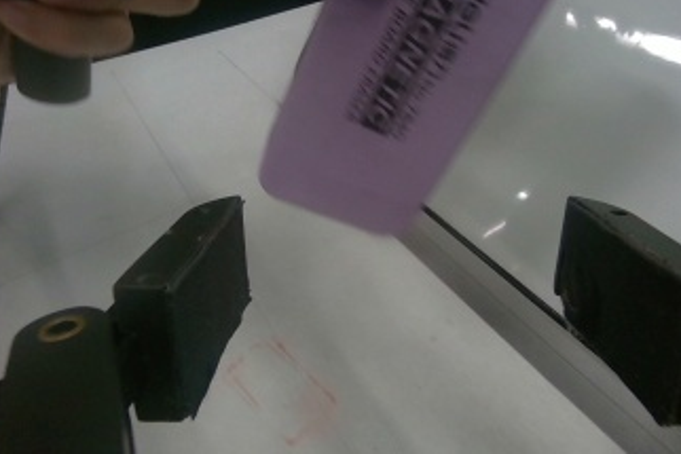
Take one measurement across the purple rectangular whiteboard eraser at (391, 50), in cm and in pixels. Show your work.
True size ≈ 4.7 cm
Edge pixels: (321, 8), (482, 105)
Size in the image = √((482 − 321)² + (105 − 8)²) = 188 px
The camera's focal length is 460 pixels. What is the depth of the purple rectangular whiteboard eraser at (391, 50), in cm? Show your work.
Distance from the camera = focal length × true size ÷ size in the image = 460 × 4.7 ÷ 188 = 11.5 cm
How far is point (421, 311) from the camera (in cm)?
20.9
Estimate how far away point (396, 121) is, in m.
0.121
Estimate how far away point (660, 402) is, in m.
0.073
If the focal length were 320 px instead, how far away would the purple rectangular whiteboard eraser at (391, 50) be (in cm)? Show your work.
Distance from the camera = focal length × true size ÷ size in the image = 320 × 4.7 ÷ 188 = 8.0 cm
